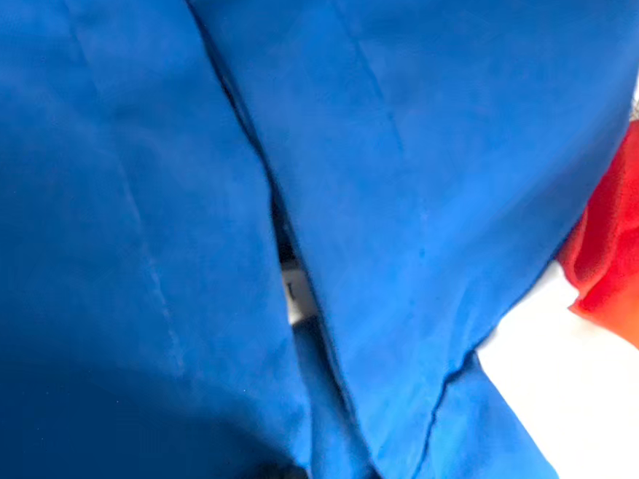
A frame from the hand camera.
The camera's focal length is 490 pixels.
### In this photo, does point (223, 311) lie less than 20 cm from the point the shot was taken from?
Yes

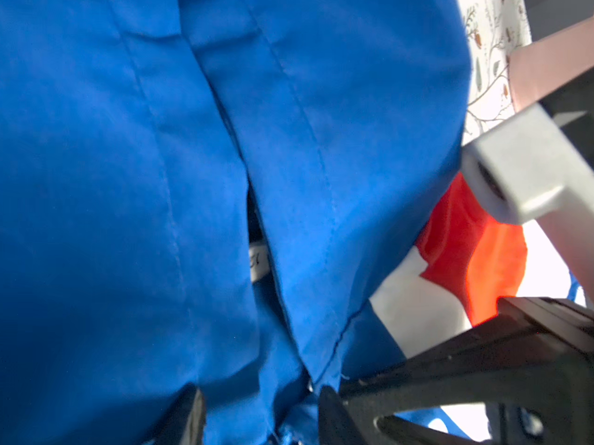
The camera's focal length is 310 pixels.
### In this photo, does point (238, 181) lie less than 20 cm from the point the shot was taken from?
Yes

